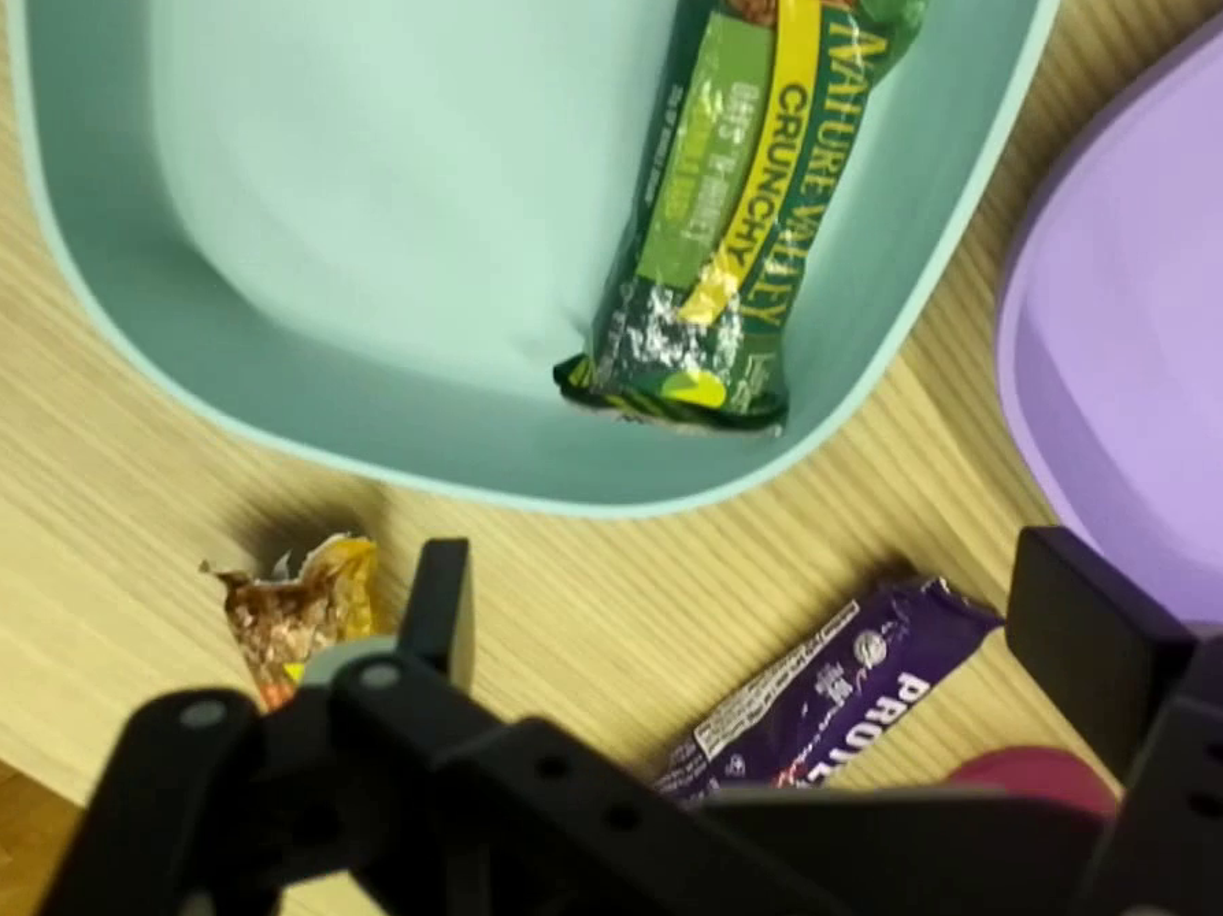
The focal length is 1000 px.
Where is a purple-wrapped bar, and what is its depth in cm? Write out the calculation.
Location: (815, 708)
Opposite edges: (790, 654), (865, 749)
Size in pixels = √((865 - 790)² + (749 - 654)²) = 121 px
Actual size ≈ 3.3 cm
Distance from the camera = focal length · actual size / size in pixels = 1000 · 3.3 / 121 = 27.3 cm
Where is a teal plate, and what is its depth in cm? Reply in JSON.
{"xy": [334, 154], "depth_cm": 22.7}
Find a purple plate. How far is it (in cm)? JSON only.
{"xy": [1211, 332], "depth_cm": 24.0}
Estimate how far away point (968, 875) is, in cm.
8.4
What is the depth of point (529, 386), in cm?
25.5
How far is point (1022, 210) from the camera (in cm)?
22.9
